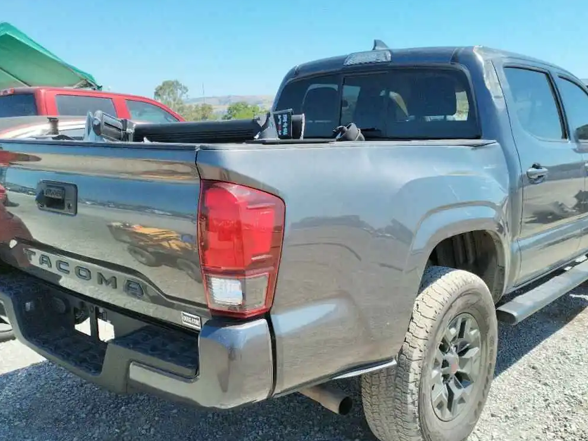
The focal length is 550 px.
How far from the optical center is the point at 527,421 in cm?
295

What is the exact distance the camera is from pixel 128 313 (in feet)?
7.34

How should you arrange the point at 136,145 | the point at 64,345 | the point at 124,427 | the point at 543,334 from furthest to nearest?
the point at 543,334, the point at 124,427, the point at 64,345, the point at 136,145

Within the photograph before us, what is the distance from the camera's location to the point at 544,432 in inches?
111

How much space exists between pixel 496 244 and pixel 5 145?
246 cm

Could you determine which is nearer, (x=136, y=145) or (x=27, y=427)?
(x=136, y=145)

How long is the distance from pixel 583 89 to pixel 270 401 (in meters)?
3.31

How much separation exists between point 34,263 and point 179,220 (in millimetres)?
1165

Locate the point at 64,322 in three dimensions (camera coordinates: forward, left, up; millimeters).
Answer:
(2611, 1061, -474)

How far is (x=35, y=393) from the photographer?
3379 millimetres

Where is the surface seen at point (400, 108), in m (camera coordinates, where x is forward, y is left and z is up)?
(3.38, -0.65, 0.69)

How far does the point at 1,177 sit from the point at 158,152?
4.09ft

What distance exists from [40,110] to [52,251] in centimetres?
506

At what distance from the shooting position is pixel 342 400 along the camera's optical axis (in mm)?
2234

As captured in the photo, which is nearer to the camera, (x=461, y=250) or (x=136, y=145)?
(x=136, y=145)

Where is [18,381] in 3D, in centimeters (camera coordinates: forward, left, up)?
(353, 172, -101)

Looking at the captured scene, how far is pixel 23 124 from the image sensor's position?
14.9 ft

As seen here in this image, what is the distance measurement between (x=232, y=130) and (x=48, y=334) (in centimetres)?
126

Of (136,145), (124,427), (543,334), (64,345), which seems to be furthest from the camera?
(543,334)

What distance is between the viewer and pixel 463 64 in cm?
310

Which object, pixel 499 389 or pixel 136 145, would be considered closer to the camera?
pixel 136 145

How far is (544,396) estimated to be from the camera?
320 cm

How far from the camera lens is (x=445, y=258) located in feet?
9.73
